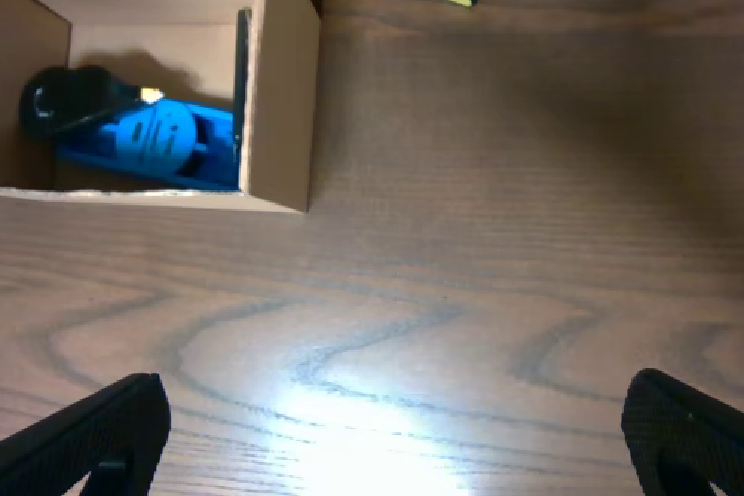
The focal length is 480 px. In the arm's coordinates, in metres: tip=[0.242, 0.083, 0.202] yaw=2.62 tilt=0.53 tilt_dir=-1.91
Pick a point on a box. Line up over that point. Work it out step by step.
Box: pixel (15, 18)
Going straight down, the gripper lands at: (428, 318)
Offset right in the picture ~ -0.259 m
Offset up in the picture ~ 0.188 m
Picture right, in the arm's axes = (cos(yaw), sin(yaw)) = (cos(2.62), sin(2.62)) = (-0.867, 0.498)
Picture up, in the arm's axes = (-sin(yaw), cos(yaw)) = (-0.498, -0.867)
Move = offset right * picture right + offset up * picture up = -0.259 * (-0.867, 0.498) + 0.188 * (-0.498, -0.867) = (0.131, -0.292) m
Target = tip + move = (0.242, 0.083) + (0.131, -0.292) = (0.373, -0.209) m
Length of the move = sqrt(0.131**2 + (-0.292)**2) = 0.320 m
Lined up already (within 0.02 m)? 0.320 >= 0.02, so no
